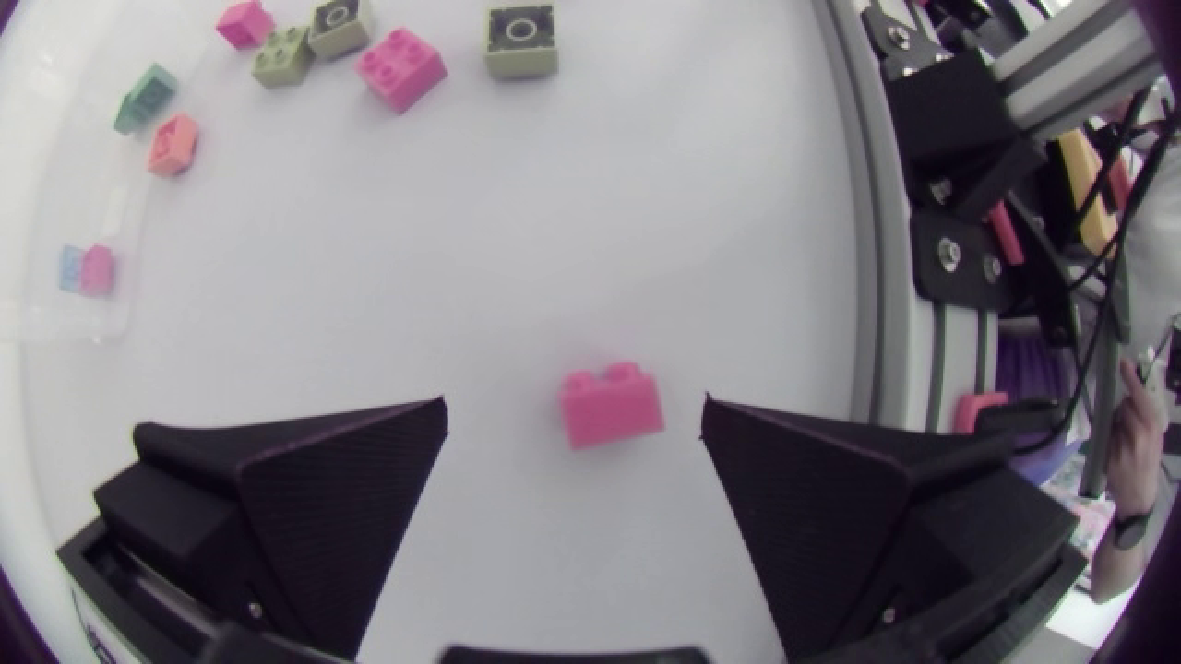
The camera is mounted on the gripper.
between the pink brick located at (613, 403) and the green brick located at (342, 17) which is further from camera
The green brick
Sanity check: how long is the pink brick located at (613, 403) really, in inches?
About 1.2in
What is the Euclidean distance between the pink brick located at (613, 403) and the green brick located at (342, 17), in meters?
About 0.230m
